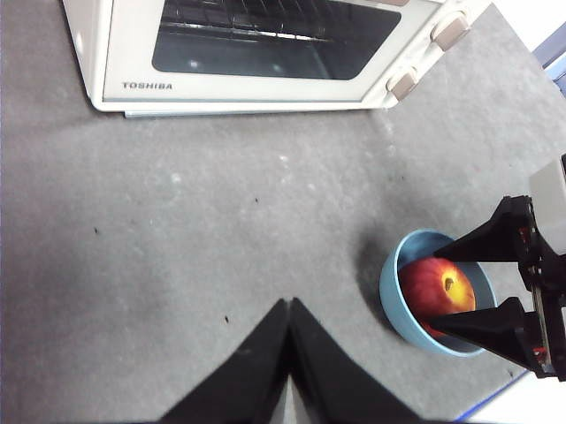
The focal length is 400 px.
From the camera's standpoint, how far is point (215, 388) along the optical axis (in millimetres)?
76

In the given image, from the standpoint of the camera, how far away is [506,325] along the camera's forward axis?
0.306 m

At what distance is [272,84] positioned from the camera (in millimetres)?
403

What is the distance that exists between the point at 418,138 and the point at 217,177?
12.66 inches

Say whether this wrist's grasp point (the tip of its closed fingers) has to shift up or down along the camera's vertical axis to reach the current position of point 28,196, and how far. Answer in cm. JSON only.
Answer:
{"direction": "up", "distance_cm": 4.2}

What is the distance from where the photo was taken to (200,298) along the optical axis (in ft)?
1.080

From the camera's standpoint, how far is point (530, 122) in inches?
29.98

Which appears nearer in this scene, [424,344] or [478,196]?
[424,344]

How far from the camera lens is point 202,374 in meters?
0.302

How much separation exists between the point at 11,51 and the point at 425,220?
46.8cm

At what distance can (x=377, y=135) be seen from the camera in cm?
53.6

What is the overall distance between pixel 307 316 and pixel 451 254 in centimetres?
33.2

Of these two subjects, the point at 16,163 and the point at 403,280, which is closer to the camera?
the point at 16,163

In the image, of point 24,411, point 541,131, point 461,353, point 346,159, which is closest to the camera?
point 24,411

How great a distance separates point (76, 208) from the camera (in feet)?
1.052

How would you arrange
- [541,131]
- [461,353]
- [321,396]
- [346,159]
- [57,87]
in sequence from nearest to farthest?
[321,396]
[461,353]
[57,87]
[346,159]
[541,131]

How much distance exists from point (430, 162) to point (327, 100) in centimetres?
18.8

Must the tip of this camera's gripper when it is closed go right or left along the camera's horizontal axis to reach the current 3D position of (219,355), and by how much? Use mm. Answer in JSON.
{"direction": "left", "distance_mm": 56}

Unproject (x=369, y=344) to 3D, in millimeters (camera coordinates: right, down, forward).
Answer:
(74, 124, 378)

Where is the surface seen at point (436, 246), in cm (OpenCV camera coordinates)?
(15.1, 3.5, 41.5)

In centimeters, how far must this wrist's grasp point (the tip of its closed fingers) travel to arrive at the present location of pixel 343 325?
26.9

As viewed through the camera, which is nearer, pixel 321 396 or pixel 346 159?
pixel 321 396

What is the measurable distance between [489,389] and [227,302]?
28.9 cm

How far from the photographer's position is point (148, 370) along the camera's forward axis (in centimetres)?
28.8

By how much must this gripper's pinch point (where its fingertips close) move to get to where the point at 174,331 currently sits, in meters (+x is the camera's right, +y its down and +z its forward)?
(-0.089, 0.062, 0.185)

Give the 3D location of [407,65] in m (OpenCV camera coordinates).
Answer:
(0.131, -0.164, 0.450)

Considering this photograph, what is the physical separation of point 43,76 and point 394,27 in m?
0.330
